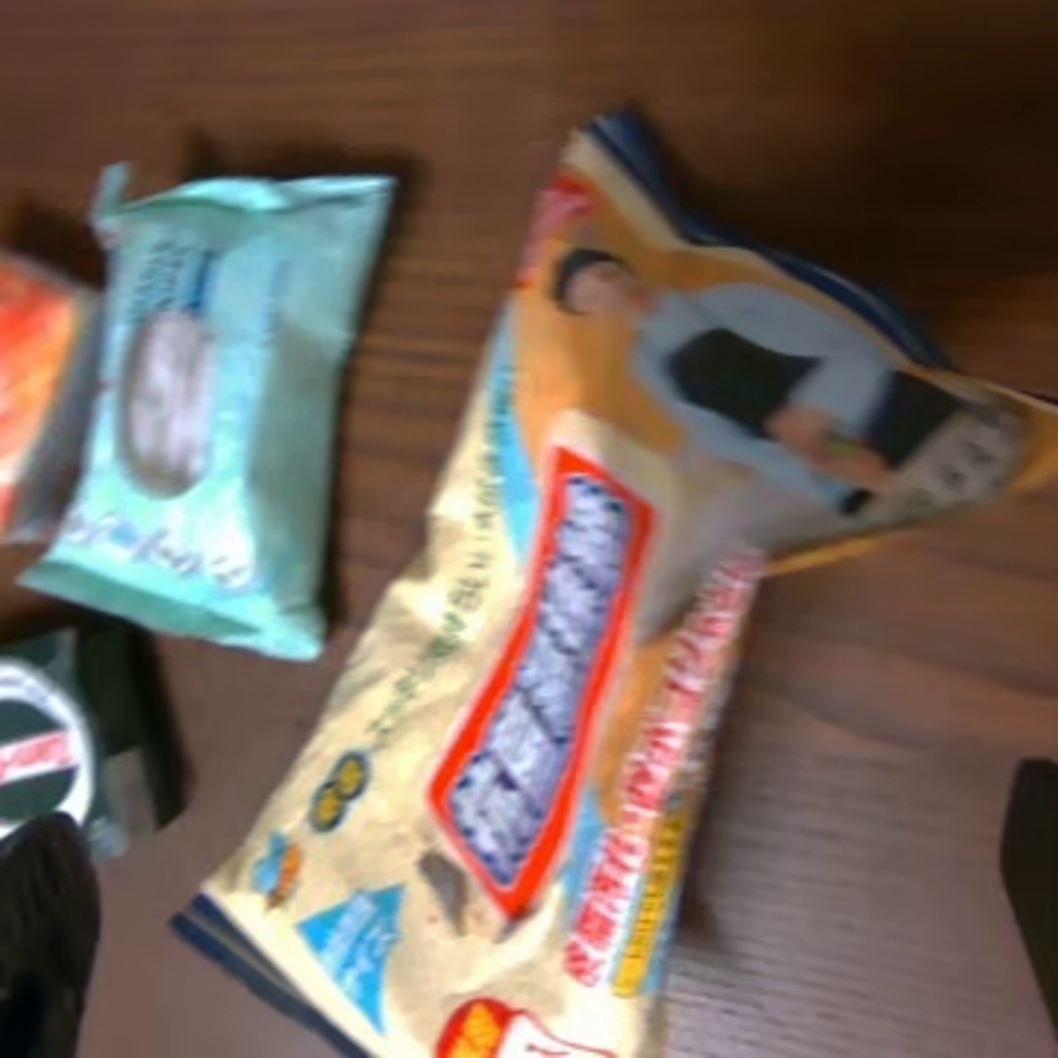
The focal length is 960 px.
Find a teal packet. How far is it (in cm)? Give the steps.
Position in the image: (192, 533)
Edges: (168, 633), (238, 180)
Apparent size = sqrt((238 - 168)^2 + (633 - 180)^2) = 458 px
Physical size ≈ 11.7 cm
Depth = focal length * physical size / apparent size = 960 * 11.7 / 458 = 24.5 cm
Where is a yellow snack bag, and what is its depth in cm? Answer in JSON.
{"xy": [721, 421], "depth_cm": 15.5}
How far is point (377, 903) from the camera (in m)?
0.202
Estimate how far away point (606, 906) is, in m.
0.156
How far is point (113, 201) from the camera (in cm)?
23.8
